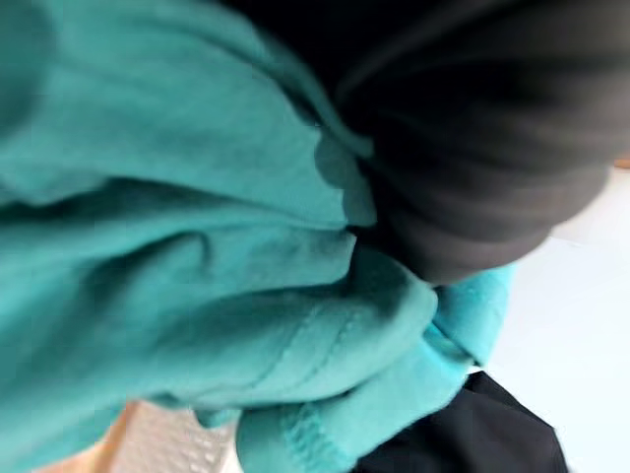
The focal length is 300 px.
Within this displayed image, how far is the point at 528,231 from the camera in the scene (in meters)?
0.082

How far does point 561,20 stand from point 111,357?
100mm

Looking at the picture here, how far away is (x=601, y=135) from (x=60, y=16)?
101 millimetres

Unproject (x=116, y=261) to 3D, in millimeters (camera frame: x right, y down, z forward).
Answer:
(-44, 3, 63)

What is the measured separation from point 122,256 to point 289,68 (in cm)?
5.4

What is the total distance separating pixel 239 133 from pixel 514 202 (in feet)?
0.224

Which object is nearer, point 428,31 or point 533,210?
point 428,31

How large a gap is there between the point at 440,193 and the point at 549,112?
2.6 centimetres

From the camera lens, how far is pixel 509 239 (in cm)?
8.4

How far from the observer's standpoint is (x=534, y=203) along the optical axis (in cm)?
7.5

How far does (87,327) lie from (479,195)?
9.2 centimetres

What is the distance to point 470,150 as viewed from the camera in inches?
2.65

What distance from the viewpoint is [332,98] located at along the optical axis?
69mm

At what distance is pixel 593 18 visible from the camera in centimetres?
4.6

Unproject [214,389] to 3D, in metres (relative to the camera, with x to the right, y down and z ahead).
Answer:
(-0.024, 0.032, 0.067)

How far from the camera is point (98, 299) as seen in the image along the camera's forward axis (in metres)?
0.062

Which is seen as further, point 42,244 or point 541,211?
point 541,211

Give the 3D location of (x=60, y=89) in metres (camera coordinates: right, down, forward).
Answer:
(-0.044, -0.026, 0.049)

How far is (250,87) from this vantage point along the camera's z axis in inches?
2.48

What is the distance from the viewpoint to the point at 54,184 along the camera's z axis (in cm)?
5.5

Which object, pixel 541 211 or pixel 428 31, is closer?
pixel 428 31
